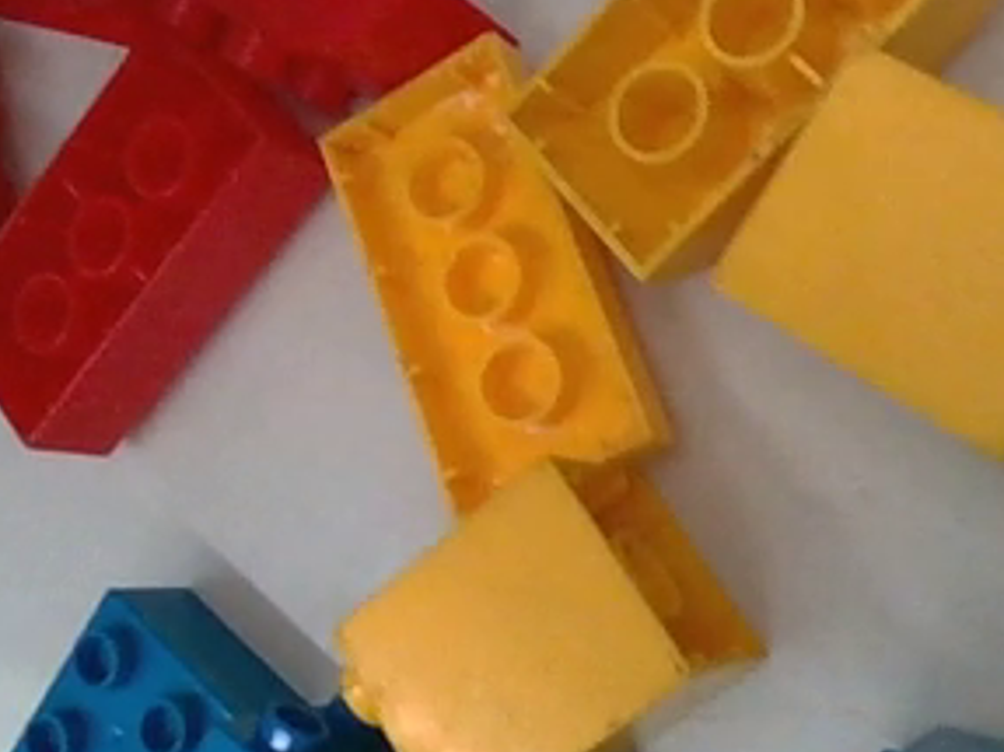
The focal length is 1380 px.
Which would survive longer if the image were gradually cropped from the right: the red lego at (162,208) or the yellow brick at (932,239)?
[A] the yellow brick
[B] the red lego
[B] the red lego
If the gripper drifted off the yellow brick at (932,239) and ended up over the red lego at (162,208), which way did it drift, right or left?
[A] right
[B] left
[B] left
